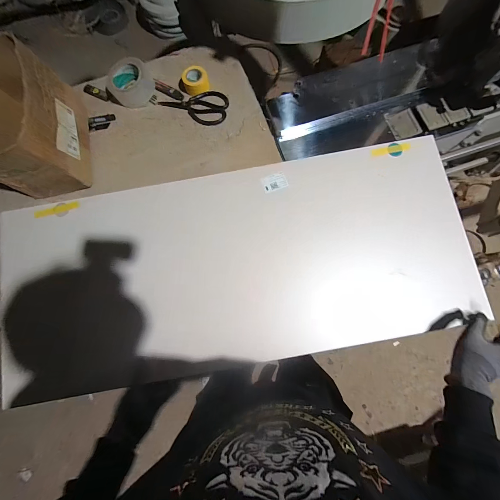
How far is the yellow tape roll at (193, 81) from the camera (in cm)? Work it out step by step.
Opposite edges: (190, 66), (200, 94)
Actual span parallel to the image plane ≈ 7.9 cm
Apparent span = sqrt((200 - 190)^2 + (94 - 66)^2) = 30 px
Focal length ≈ 240 px
Distance = focal length * actual span / apparent span = 240 * 7.9 / 30 = 63.2 cm
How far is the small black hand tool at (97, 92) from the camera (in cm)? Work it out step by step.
Opposite edges: (83, 87), (109, 97)
Actual span parallel to the image plane ≈ 7.7 cm
Apparent span = sqrt((109 - 83)^2 + (97 - 87)^2) = 28 px
Distance = focal length * actual span / apparent span = 240 * 7.7 / 28 = 66.0 cm
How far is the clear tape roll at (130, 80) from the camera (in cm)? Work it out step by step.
Opposite edges: (130, 57), (130, 108)
Actual span parallel to the image plane ≈ 13.8 cm
Apparent span = 108 - 57 = 51 px
Distance = focal length * actual span / apparent span = 240 * 13.8 / 51 = 64.9 cm
